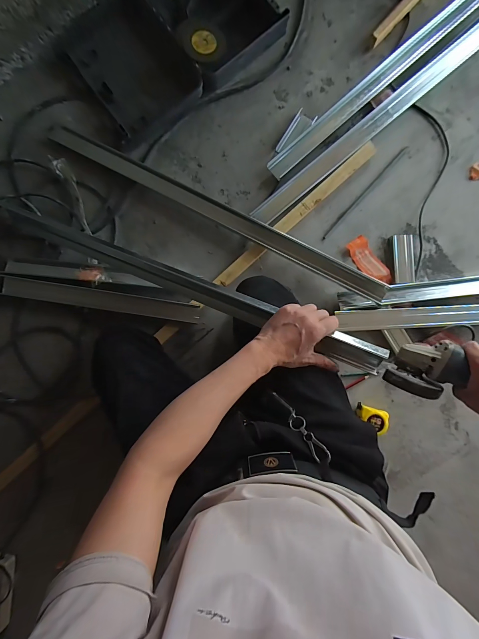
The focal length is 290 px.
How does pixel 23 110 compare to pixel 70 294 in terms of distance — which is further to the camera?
pixel 23 110

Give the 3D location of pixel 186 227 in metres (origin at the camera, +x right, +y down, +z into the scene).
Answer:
(-0.138, -0.237, 0.755)

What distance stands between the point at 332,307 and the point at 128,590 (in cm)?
65.0

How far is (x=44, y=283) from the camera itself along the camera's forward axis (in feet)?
2.358

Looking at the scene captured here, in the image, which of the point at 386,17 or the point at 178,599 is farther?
the point at 386,17

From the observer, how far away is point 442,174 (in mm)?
744

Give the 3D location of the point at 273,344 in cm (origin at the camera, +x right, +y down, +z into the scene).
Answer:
(5.6, 4.2, 46.2)

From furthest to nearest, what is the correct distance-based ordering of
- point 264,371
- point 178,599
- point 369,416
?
point 369,416 > point 264,371 > point 178,599

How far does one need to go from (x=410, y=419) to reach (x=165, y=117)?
3.250 feet

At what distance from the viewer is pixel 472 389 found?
1.471ft

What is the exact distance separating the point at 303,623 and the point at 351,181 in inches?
32.58

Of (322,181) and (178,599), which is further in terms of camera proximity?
(322,181)

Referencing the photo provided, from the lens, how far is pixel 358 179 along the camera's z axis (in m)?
0.748

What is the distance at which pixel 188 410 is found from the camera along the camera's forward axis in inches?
14.81

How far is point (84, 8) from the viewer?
0.735 metres

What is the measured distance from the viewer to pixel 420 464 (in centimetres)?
70.4

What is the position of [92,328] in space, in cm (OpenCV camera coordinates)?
(-37.5, 2.5, 72.8)

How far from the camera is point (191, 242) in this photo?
752 mm

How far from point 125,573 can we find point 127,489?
0.084m

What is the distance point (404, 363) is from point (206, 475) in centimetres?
38.3

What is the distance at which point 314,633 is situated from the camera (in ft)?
0.682

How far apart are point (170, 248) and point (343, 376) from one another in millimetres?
550

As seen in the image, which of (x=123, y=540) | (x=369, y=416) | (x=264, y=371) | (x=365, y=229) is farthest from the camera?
(x=365, y=229)
